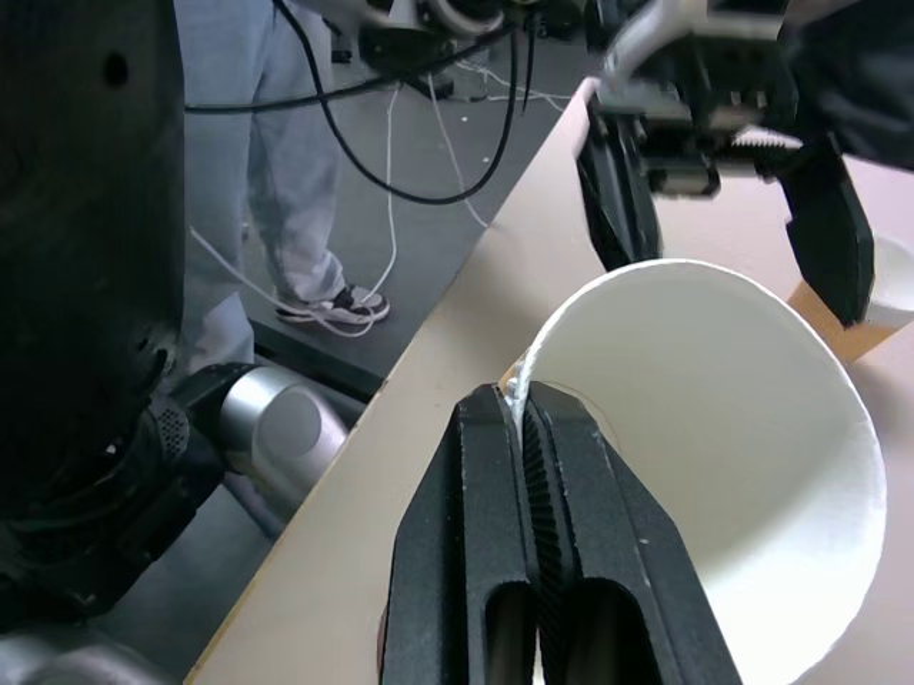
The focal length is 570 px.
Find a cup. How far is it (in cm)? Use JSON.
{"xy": [719, 396], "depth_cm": 12.7}
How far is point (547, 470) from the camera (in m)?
0.069
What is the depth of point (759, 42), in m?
0.189
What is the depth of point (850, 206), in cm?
19.4
